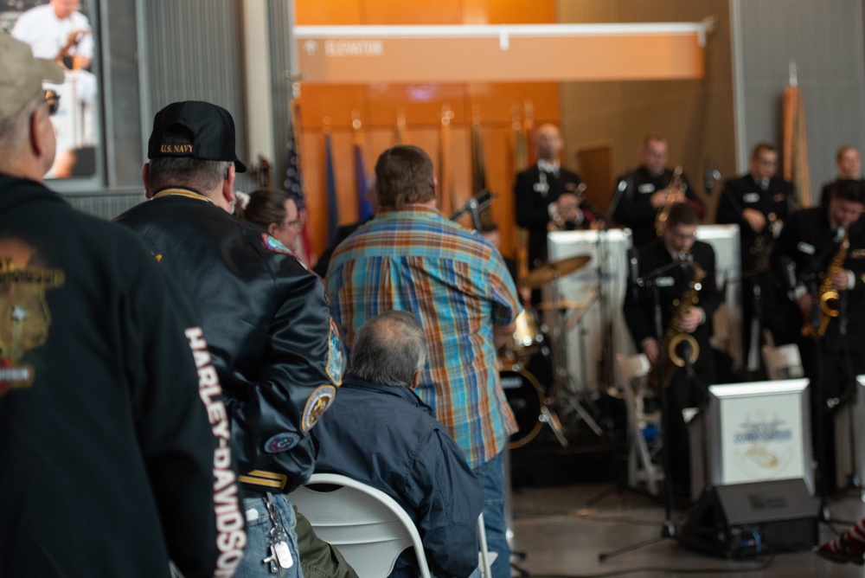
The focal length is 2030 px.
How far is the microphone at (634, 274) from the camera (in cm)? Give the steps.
Edges: (632, 247), (636, 295)
True size across the view ≈ 24.0 cm
Apparent size = √((636 - 632)² + (295 - 247)²) = 48 px
Depth = focal length · true size / apparent size = 2030 · 24.0 / 48 = 1015.0 cm
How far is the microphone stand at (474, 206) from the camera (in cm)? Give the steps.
Edges: (489, 190), (474, 228)
True size across the view ≈ 17.5 cm
Apparent size = √((489 - 474)² + (228 - 190)²) = 41 px
Depth = focal length · true size / apparent size = 2030 · 17.5 / 41 = 866.5 cm
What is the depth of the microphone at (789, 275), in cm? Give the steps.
Edges: (787, 258), (794, 289)
True size across the view ≈ 16.7 cm
Apparent size = √((794 - 787)² + (289 - 258)²) = 32 px
Depth = focal length · true size / apparent size = 2030 · 16.7 / 32 = 1059.4 cm
